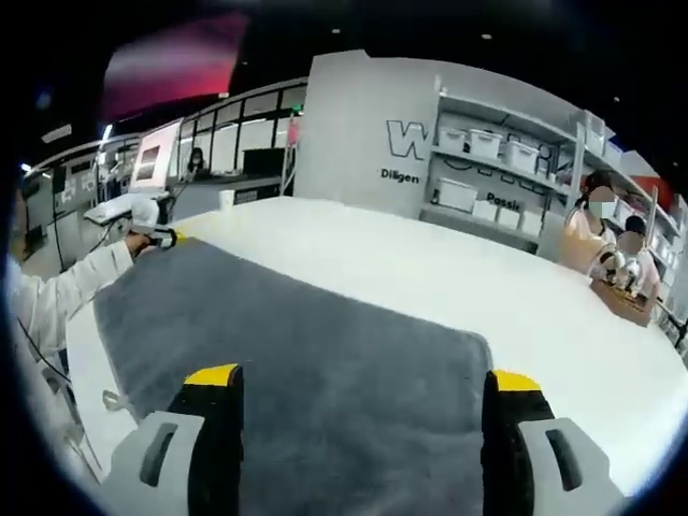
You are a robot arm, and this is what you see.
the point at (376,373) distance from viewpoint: 0.8 feet
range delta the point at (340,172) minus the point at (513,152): 4.1 feet
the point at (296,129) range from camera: 8.0 feet
